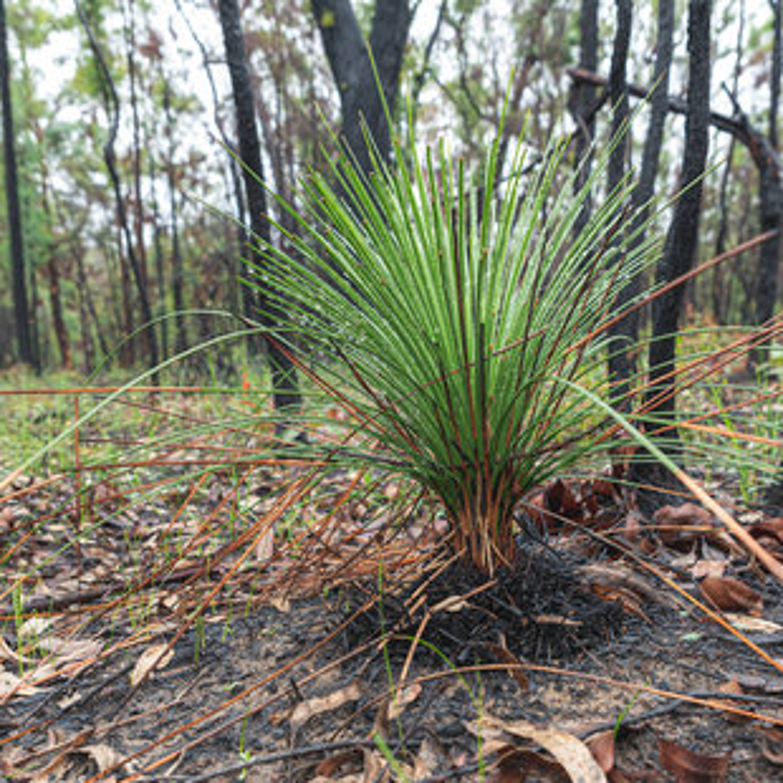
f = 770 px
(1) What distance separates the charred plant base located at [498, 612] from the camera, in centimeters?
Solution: ~100.4cm.
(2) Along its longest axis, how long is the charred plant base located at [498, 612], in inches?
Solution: ~13.5in.
